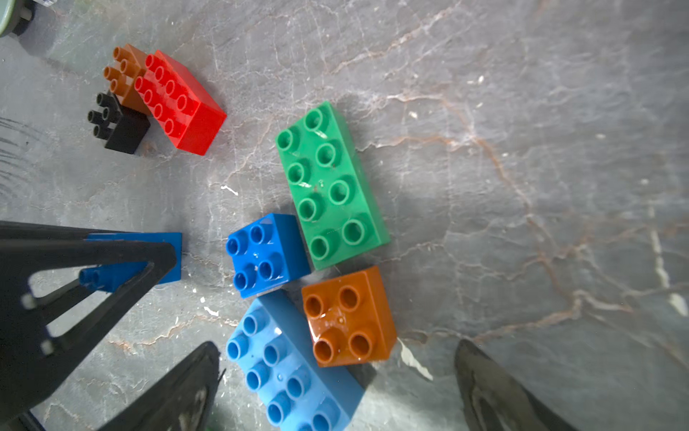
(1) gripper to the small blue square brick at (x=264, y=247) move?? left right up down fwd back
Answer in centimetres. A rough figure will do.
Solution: 4 cm to the left, 2 cm up, 4 cm forward
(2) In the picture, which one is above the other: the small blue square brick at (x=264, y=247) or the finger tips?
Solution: the small blue square brick at (x=264, y=247)
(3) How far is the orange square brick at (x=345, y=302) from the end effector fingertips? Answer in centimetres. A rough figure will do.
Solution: 2 cm
